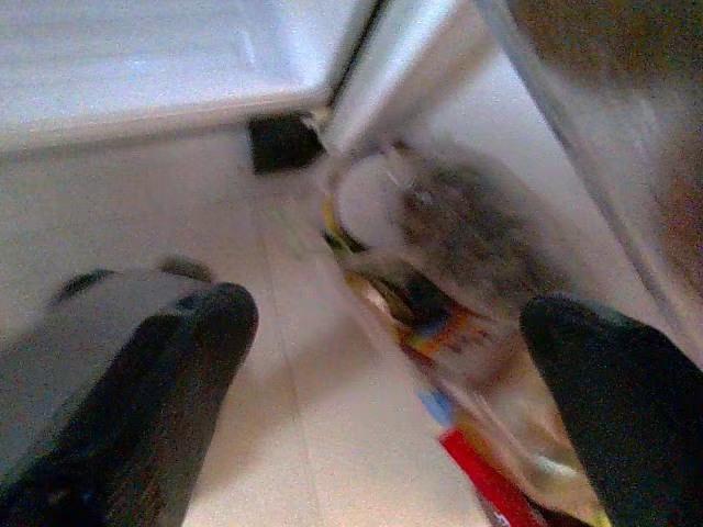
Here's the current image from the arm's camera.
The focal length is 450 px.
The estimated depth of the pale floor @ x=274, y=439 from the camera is 0.55 m.
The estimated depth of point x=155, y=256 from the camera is 0.55 m.
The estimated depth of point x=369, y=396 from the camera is 0.57 m.
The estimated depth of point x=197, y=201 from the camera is 0.56 m.
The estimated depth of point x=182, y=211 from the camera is 0.56 m.
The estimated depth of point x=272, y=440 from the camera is 0.54 m.
